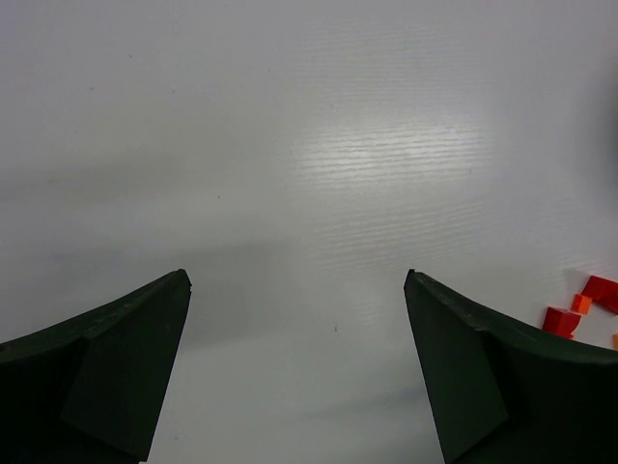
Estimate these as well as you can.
(1) How far must I push the gripper forward so the fingertips line up with the red lego brick at (561, 323)?
Solution: 5.9cm
(2) Determine whether the red lego brick at (561, 323) is positioned to the right of the gripper in the frame. Write 1 for yes and 0 for no.
Solution: 1
